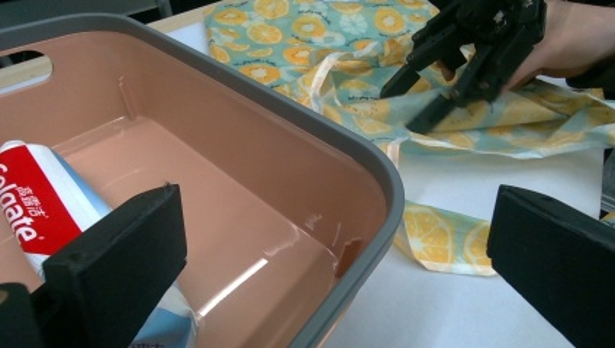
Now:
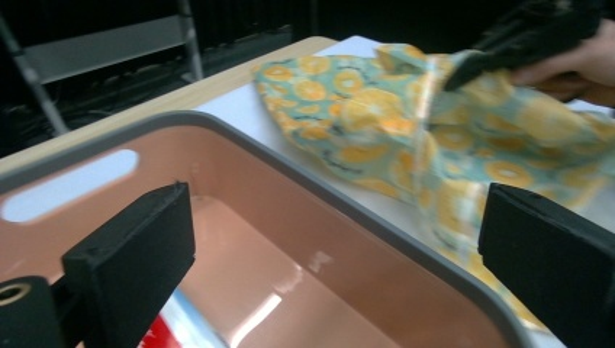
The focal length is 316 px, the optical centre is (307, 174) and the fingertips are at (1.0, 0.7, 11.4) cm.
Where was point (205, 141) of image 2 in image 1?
[130, 50]
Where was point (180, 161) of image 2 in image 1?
[103, 72]
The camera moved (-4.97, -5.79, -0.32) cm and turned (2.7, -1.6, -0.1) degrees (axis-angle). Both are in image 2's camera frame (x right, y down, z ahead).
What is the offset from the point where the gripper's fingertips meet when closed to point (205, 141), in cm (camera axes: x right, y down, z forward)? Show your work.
Match in image 1: (130, 50)
Lens distortion: small
With the camera's turn undone = (130, 50) rotated by (-2.7, 1.6, 0.1) degrees = (144, 68)
Disparity in y = 68 - 141 = -73 px
Pixels from centre = 68 - 174 = -106 px
Depth = (focal length * move down - pixels from centre * move ahead) / disparity = (316 * (-5.79) - (-106) * (-0.32)) / (-73) = (-1829.64 - 33.92) / (-73) = -1863.56 / (-73) = 25.5 cm
Right of the camera = (x - centre x) * depth / focal length = (205 - 307) * 25.5 / 316 = -8.2 cm
Down from the camera = (y - centre y) * depth / focal length = (141 - 174) * 25.5 / 316 = -2.7 cm
From the fingertips = (right, down, depth) - fingertips = (-8.2, -2.7, 25.5) - (1.0, 0.7, 11.4) = (-9.2, -3.4, 14.1) cm
Would closing now pinch that exact spot? no
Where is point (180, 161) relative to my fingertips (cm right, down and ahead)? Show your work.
Match in image 1: (103, 72)
Lens distortion: small
With the camera's turn undone = (103, 72) rotated by (-2.7, 1.6, 0.1) degrees = (118, 89)
Disparity in y = 89 - 161 = -72 px
Pixels from centre = 89 - 174 = -85 px
Depth = (focal length * move down - pixels from centre * move ahead) / disparity = (316 * (-5.79) - (-85) * (-0.32)) / (-72) = (-1829.64 - 27.2) / (-72) = -1856.84 / (-72) = 25.8 cm
Right of the camera = (x - centre x) * depth / focal length = (180 - 307) * 25.8 / 316 = -10.4 cm
Down from the camera = (y - centre y) * depth / focal length = (161 - 174) * 25.8 / 316 = -1.1 cm
From the fingertips = (right, down, depth) - fingertips = (-10.4, -1.1, 25.8) - (1.0, 0.7, 11.4) = (-11.4, -1.8, 14.4) cm
Would closing now pinch that exact spot? no
